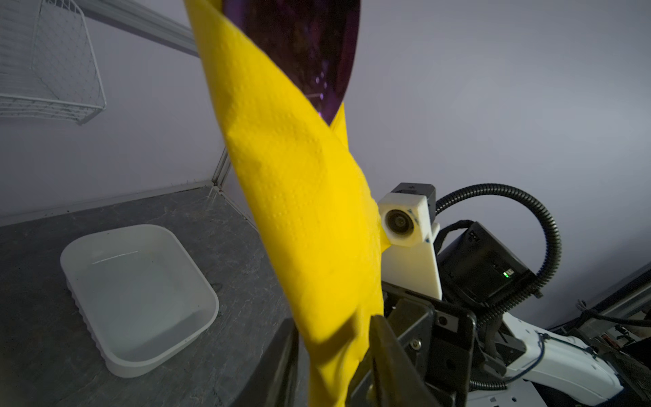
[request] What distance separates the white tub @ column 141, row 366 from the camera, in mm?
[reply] 315
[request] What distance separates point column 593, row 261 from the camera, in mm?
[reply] 509
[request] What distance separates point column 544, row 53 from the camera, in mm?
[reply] 472
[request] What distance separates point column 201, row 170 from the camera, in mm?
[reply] 755
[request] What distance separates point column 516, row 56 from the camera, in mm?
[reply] 490
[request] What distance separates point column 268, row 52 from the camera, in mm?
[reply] 56
